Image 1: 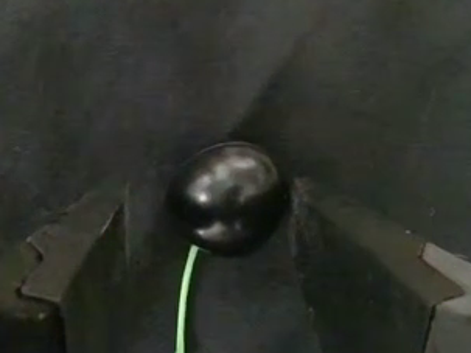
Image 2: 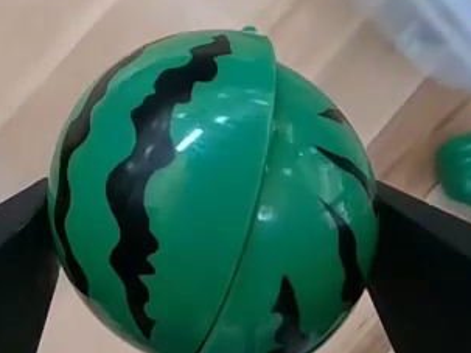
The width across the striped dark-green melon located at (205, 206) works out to 0.058 metres.
